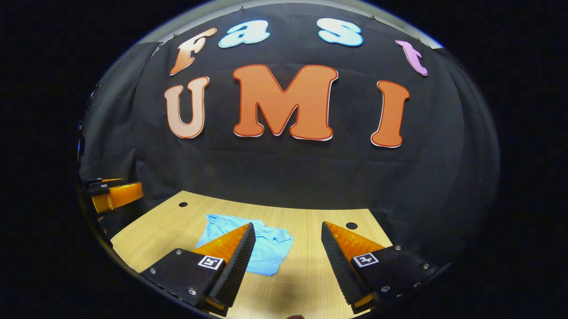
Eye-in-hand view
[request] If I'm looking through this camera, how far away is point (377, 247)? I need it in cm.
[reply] Point (377, 247) sits about 7.6cm away.
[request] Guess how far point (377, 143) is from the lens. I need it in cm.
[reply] Approximately 46.9cm.
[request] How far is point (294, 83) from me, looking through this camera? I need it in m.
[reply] Point (294, 83) sits about 0.417m away.
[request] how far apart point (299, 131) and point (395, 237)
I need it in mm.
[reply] 829mm or so.
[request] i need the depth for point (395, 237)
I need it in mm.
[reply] The depth is 511mm.
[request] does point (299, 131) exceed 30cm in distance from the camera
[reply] yes
